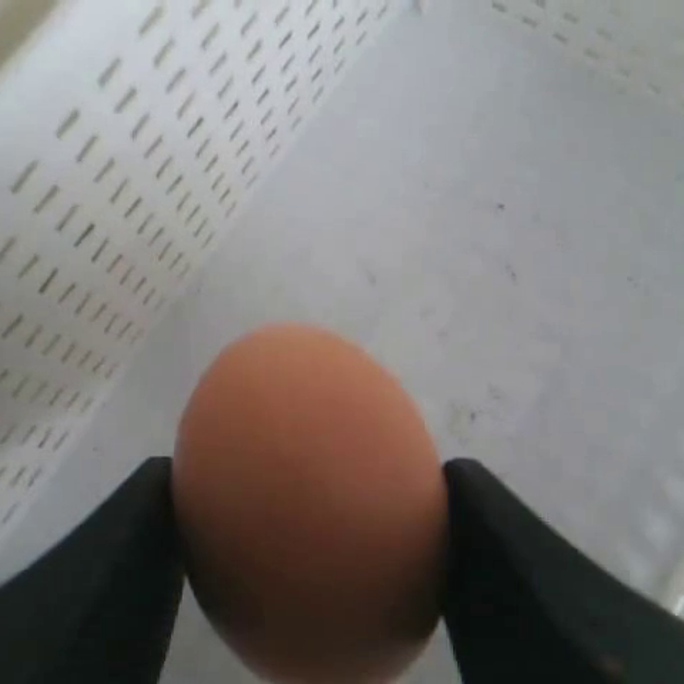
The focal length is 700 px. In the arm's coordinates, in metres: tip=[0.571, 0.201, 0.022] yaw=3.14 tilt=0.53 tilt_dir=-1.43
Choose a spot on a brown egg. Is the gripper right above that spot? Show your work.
Brown egg: pixel (307, 470)
Where the gripper would land: (316, 511)
Error right in the picture ≈ 0.000 m
Error up in the picture ≈ 0.008 m
Picture right, in the arm's axes = (cos(yaw), sin(yaw)) = (cos(3.14), sin(3.14)) = (-1.000, 0.002)
Picture up, in the arm's axes = (-sin(yaw), cos(yaw)) = (-0.002, -1.000)
Move = error right × picture right + error up × picture up = 0.000 × (-1.000, 0.002) + 0.008 × (-0.002, -1.000) = (0.000, -0.008) m
Goal = tip + move = (0.571, 0.201) + (0.000, -0.008) = (0.571, 0.193) m
Length of the move = √(0.000² + (-0.008)²) = 0.008 m
Lined up (within 0.02 m)? 0.008 < 0.02, so yes
